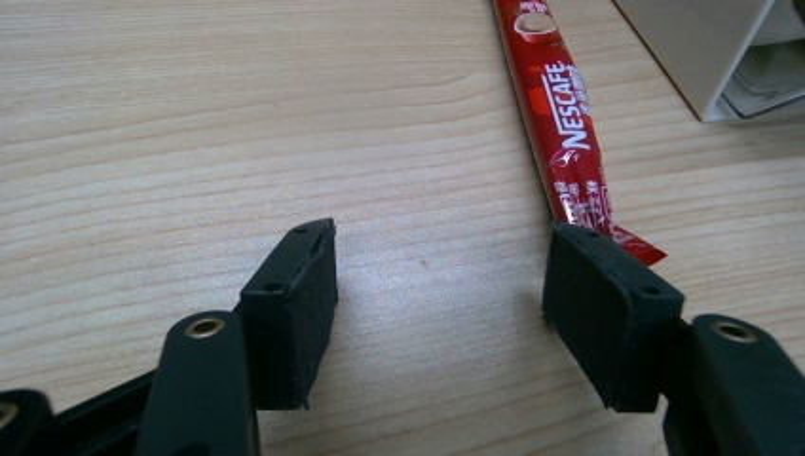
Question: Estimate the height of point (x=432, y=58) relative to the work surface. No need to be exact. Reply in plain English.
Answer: Its height is 0cm.

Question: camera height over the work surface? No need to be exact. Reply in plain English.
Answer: It's 11cm up.

